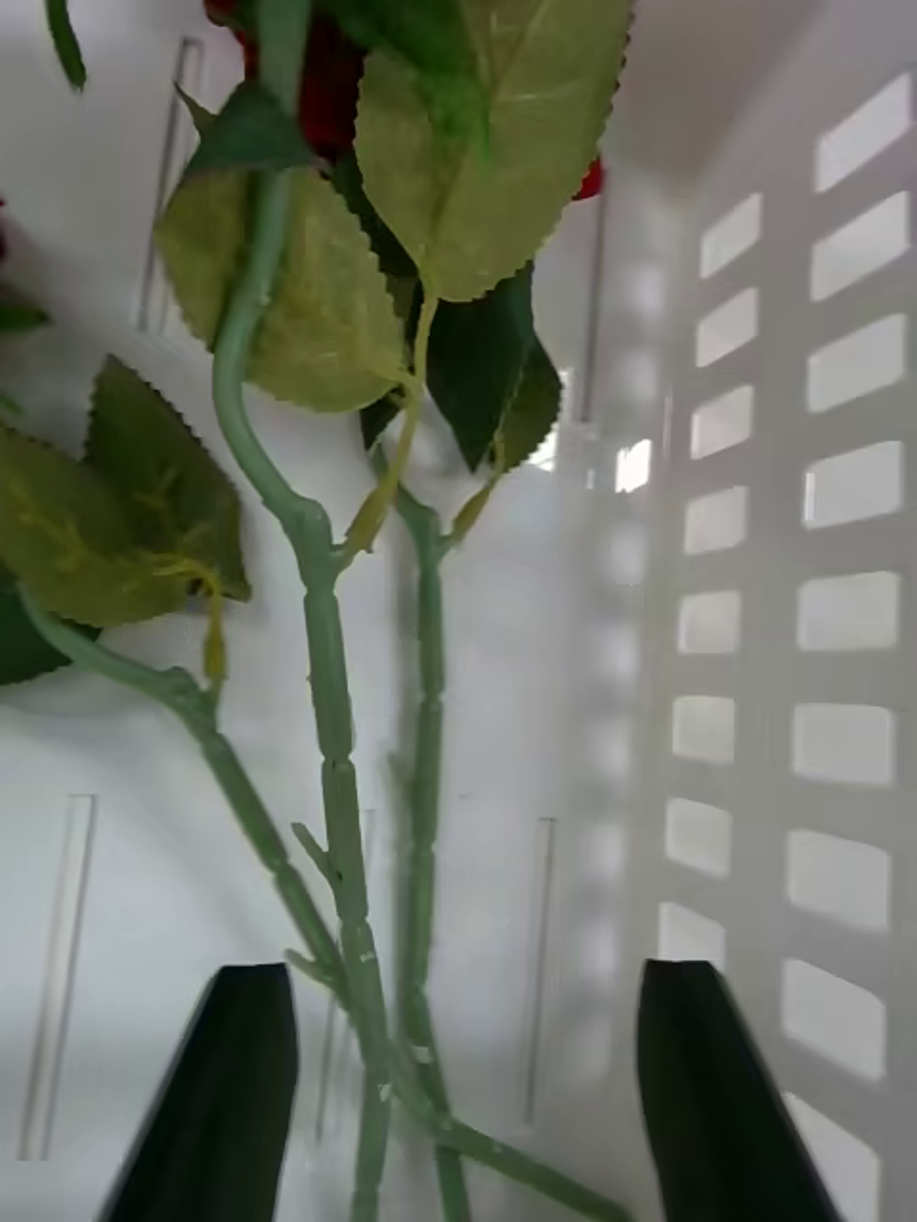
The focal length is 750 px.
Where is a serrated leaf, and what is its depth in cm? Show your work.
Location: (170, 489)
Edges: (95, 389), (247, 597)
Size in the image = sqrt((247 - 95)^2 + (597 - 389)^2) = 258 px
Real size ≈ 5.3 cm
Depth = focal length * real size / size in the image = 750 * 5.3 / 258 = 15.4 cm
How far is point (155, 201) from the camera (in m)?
0.175
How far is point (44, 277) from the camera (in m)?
0.167
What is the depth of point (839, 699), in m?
0.146
